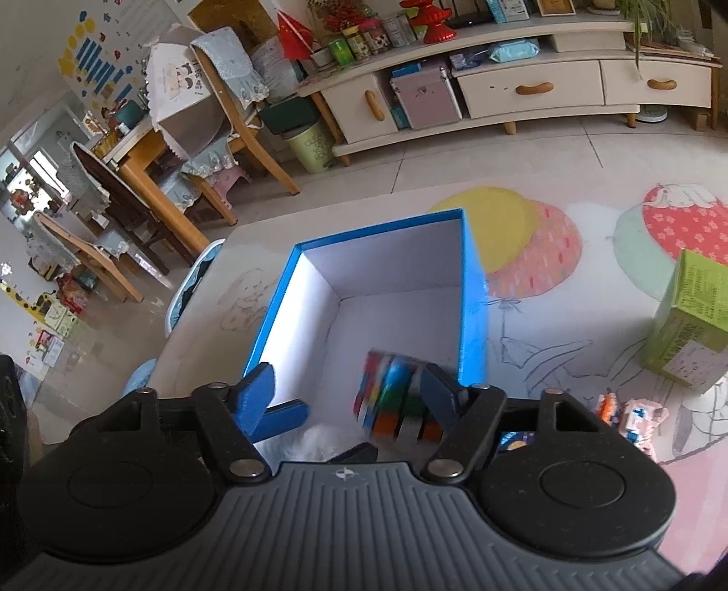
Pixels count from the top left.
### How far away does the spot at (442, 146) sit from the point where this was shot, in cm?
129.2 cm

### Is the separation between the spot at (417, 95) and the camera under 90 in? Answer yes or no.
Yes

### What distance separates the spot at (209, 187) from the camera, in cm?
161.7 cm

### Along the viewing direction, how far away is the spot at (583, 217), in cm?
29.6 cm

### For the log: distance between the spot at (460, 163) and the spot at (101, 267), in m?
2.264 m

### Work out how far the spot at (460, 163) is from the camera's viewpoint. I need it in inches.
46.4 in

